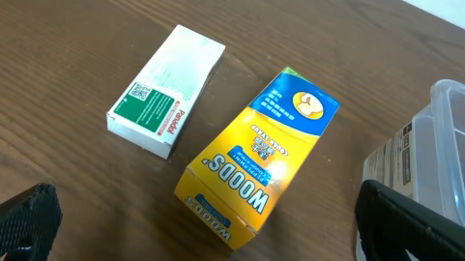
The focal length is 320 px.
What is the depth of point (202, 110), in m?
0.276
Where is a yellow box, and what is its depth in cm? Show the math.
Position in the image: (238, 177)
Edge pixels: (223, 131), (291, 179)
Span in pixels = sqrt((291 - 223)^2 + (179 - 131)^2) = 83 px
Real span: about 5.4 cm
Depth = focal length * real span / span in pixels = 320 * 5.4 / 83 = 20.8 cm
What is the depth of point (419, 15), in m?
0.508
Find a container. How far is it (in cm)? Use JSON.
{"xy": [442, 159], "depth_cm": 17.8}
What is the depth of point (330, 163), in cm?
27.5
